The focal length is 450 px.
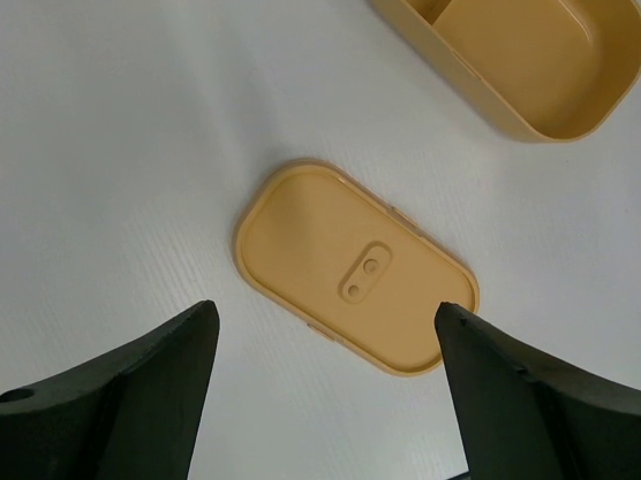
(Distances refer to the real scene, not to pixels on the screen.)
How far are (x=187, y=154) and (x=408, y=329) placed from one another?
19.8 centimetres

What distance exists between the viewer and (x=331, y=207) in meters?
0.307

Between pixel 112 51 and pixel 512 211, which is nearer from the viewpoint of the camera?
pixel 112 51

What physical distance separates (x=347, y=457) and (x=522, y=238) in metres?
0.218

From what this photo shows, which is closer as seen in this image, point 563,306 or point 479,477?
point 479,477

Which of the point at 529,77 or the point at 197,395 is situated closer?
the point at 197,395

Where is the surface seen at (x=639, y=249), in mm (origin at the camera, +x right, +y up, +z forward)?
(256, -7, 349)

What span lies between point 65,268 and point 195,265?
83 millimetres

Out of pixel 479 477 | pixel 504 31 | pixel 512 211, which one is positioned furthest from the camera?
pixel 512 211

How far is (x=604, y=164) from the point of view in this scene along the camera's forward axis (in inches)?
13.11

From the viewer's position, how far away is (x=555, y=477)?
72 millimetres

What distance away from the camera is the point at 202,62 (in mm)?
289

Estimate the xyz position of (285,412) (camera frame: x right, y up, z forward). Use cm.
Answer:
(-2.6, -13.0, 33.4)

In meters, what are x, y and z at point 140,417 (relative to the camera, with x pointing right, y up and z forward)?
(-0.035, -0.035, 0.087)

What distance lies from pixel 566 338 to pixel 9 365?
0.413 metres

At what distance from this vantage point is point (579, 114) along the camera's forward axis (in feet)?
1.007

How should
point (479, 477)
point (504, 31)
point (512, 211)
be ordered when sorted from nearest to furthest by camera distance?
point (479, 477), point (504, 31), point (512, 211)

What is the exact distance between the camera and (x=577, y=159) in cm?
33.0

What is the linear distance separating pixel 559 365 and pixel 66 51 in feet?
1.018

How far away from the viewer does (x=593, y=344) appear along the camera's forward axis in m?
0.358

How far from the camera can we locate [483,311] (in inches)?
13.44

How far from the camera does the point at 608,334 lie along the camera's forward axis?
0.359 meters

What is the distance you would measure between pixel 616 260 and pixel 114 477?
385 millimetres
